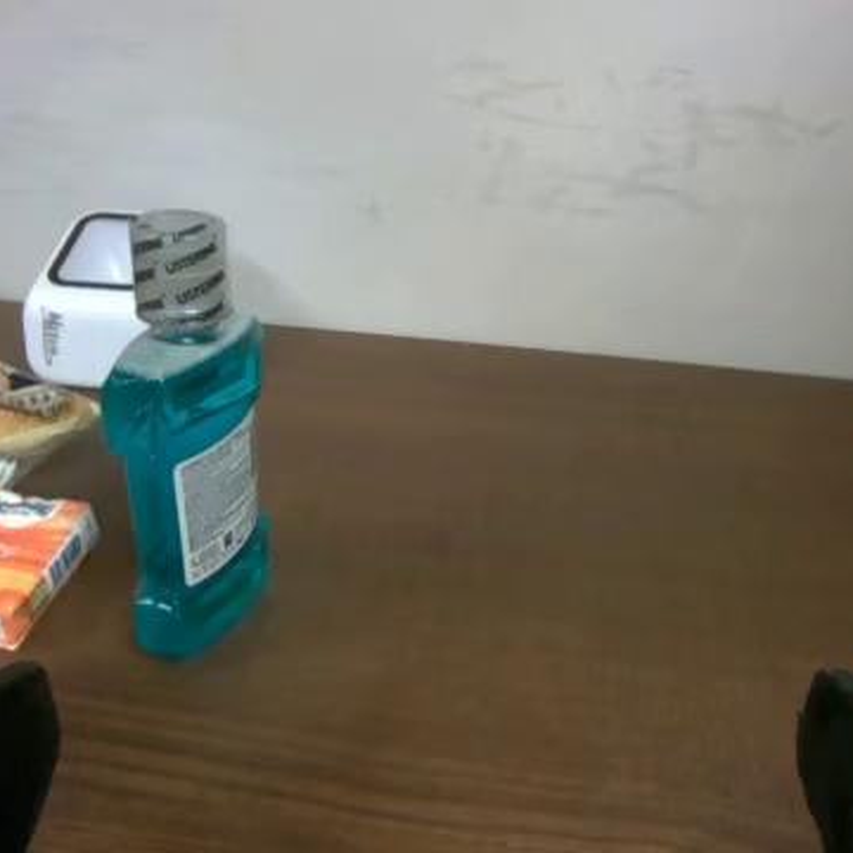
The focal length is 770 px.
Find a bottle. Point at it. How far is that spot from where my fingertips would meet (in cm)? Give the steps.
Where the fingertips would meet: pixel (422, 706), depth ≈ 9.5 cm
Bottle: pixel (186, 377), depth ≈ 26.3 cm
Forward = object depth - fingertip depth = 26.3 - 9.5 = 16.8 cm
Right of the fingertips ≈ -8.1 cm
Down from the fingertips ≈ -5.0 cm
Total distance = sqrt(forward^2 + right^2 + down^2) = sqrt(16.8^2 + (-8.1)^2 + (-5.0)^2) = 19.3 cm
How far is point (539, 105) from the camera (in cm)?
54.0
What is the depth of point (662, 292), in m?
0.598
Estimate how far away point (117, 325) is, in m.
0.498
